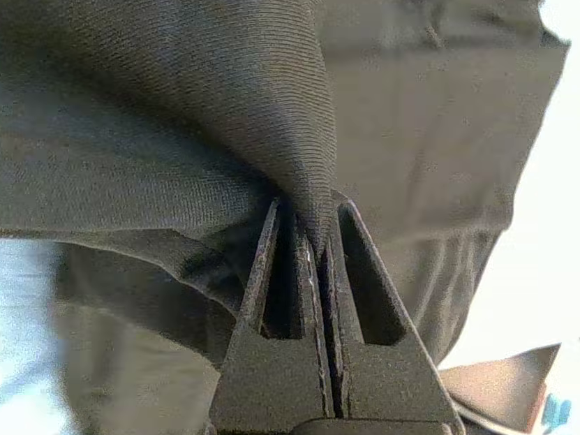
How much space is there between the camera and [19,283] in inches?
9.28

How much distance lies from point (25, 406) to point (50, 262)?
0.101 m

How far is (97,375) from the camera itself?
0.944 ft

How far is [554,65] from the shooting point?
38.3cm

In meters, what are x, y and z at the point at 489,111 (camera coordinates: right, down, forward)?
(0.161, -0.086, 0.374)

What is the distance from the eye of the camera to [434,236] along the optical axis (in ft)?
1.349

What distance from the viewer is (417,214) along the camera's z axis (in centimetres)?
38.3

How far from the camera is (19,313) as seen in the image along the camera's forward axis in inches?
9.55

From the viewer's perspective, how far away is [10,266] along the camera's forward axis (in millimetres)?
229

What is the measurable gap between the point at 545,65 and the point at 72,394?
43.5 centimetres

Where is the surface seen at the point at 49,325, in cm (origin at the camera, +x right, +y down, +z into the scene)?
(-14.0, 6.3, 25.5)

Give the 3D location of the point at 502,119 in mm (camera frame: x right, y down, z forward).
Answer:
(177, -82, 388)

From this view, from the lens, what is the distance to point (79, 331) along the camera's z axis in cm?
26.7

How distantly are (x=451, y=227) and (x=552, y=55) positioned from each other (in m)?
0.163

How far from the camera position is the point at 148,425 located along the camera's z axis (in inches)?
12.72
